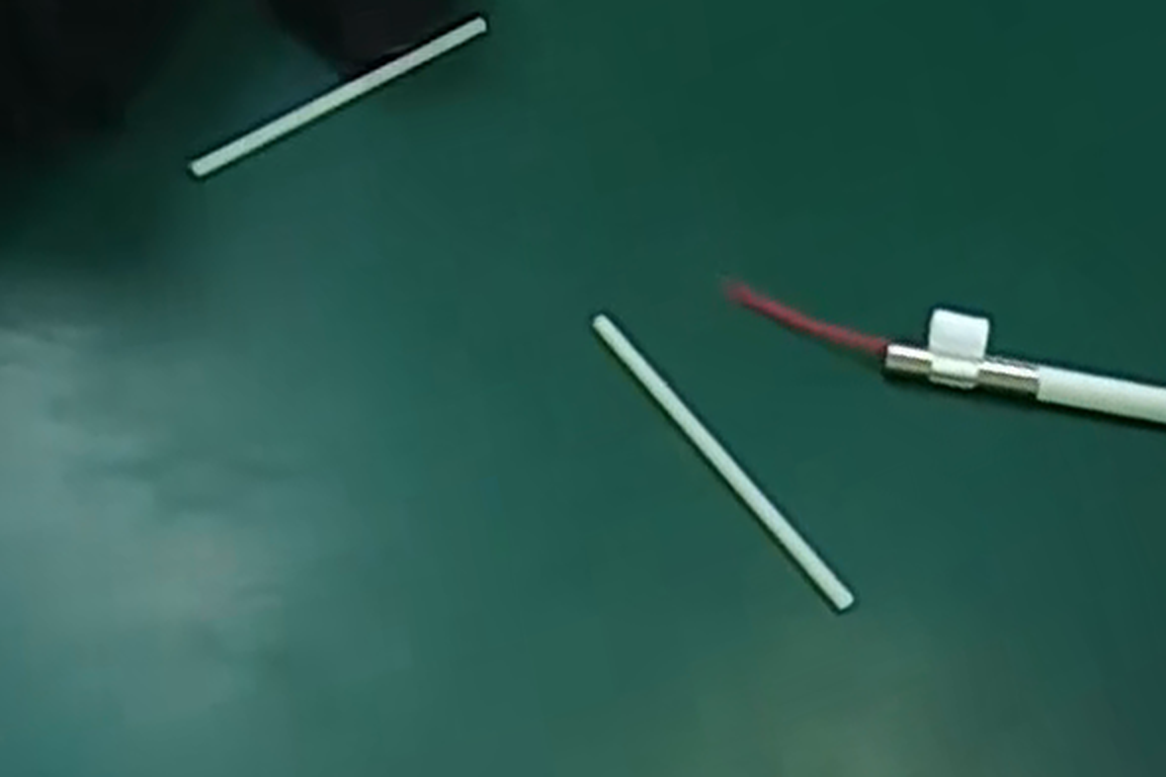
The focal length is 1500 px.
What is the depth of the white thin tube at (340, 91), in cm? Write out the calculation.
Endpoints: (190, 175), (487, 22)
True span ≈ 5.9 cm
Span in pixels = √((487 − 190)² + (175 − 22)²) = 334 px
Depth = focal length × true span / span in pixels = 1500 × 5.9 / 334 = 26.5 cm
